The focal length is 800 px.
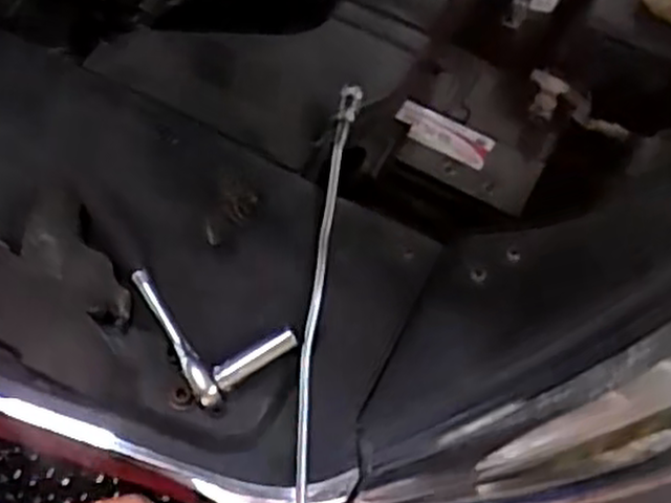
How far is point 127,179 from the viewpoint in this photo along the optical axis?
2.093 ft

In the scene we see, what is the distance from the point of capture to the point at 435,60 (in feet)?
2.60

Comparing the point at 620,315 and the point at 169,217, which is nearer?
the point at 620,315

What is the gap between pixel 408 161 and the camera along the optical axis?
754 millimetres

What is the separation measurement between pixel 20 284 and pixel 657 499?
52.2 centimetres

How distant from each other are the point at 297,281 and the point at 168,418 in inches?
5.39

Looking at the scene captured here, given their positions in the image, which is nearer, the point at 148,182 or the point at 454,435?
the point at 454,435

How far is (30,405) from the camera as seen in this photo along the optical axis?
551mm

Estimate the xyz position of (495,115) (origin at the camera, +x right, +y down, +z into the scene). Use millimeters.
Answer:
(154, -131, 780)

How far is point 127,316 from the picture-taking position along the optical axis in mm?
594

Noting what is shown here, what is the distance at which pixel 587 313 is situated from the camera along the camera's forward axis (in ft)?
1.90

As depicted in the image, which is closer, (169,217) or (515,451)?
(515,451)

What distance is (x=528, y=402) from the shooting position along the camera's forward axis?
56.6 cm

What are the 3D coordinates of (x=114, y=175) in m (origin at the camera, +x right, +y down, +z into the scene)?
(-0.176, -0.061, 0.636)

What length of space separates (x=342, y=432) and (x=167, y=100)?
32.4 centimetres

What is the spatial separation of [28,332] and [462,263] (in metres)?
0.33

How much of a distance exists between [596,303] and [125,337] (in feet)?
1.14

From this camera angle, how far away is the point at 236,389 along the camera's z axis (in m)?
0.59

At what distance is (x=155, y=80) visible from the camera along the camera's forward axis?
0.70m

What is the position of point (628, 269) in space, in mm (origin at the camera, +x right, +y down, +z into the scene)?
(214, 13, 596)

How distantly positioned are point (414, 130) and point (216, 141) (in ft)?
0.67
